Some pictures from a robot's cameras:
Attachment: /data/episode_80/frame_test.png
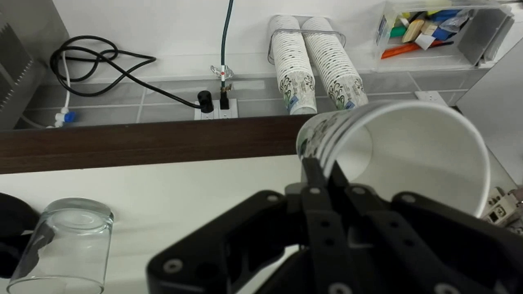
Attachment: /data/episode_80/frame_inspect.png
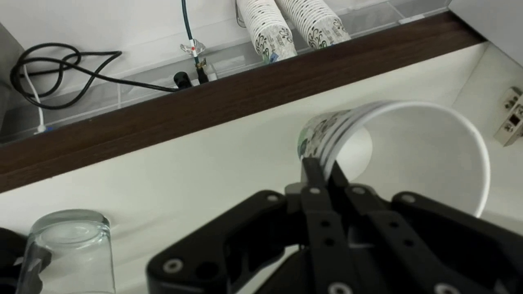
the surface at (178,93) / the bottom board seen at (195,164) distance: 3 inches.
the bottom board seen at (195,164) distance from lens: 12 inches.
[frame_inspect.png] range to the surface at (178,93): 12 inches.
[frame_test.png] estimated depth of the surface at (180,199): 14 inches.
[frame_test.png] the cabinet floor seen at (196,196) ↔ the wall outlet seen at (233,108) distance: 20 inches.
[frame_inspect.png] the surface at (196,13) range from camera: 35 inches.
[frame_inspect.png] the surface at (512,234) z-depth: 4 inches.
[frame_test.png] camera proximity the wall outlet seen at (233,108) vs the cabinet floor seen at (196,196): The cabinet floor.
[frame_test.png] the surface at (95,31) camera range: 34 inches.
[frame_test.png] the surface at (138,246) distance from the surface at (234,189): 7 inches.
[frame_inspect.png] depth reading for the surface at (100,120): 11 inches.
